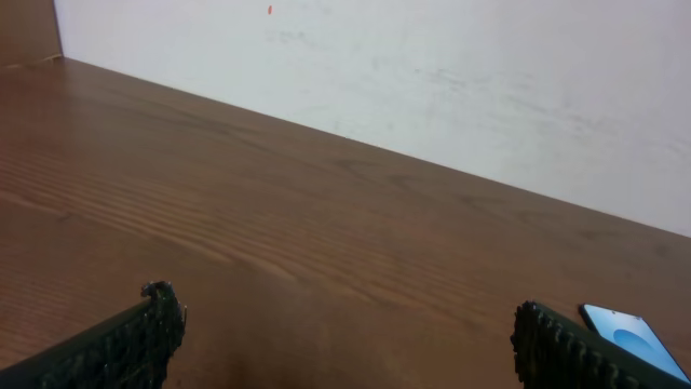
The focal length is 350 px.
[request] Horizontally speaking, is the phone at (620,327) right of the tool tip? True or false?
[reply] true
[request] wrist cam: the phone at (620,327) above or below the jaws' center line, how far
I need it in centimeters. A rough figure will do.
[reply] down by 21 cm
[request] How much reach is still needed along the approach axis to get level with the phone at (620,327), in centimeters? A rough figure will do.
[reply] approximately 19 cm
